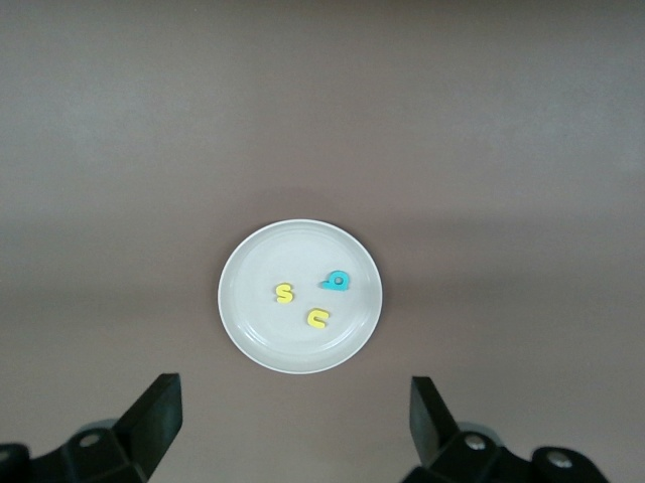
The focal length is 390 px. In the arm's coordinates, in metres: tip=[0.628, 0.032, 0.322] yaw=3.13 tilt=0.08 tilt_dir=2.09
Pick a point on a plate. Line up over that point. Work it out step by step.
Plate: at (262, 341)
Spot straight below the gripper: (303, 245)
Offset right in the image ≈ -0.056 m
Offset up in the image ≈ -0.125 m
Image right, in the arm's axes = (cos(yaw), sin(yaw)) = (cos(3.13), sin(3.13)) = (-1.000, 0.012)
Image up, in the arm's axes = (-sin(yaw), cos(yaw)) = (-0.012, -1.000)
Move = offset right × image right + offset up × image up = -0.056 × (-1.000, 0.012) + (-0.125) × (-0.012, -1.000) = (0.058, 0.124) m
Goal = tip + move = (0.628, 0.032) + (0.058, 0.124) = (0.686, 0.156) m
Length of the move = √(0.058² + 0.124²) = 0.137 m
Lined up before the move (within 0.02 m)? 0.137 ≥ 0.02, so no
